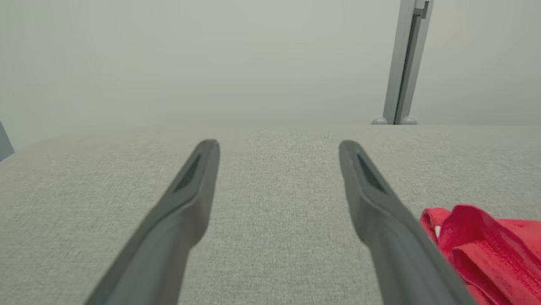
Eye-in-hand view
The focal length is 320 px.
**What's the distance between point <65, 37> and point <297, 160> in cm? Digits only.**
66.1

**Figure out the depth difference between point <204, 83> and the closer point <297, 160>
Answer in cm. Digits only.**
37.7

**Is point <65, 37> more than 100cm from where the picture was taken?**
no

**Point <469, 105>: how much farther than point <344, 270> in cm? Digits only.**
48.7

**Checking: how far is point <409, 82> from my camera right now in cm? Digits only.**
70.5

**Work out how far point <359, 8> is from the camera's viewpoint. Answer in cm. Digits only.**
62.3

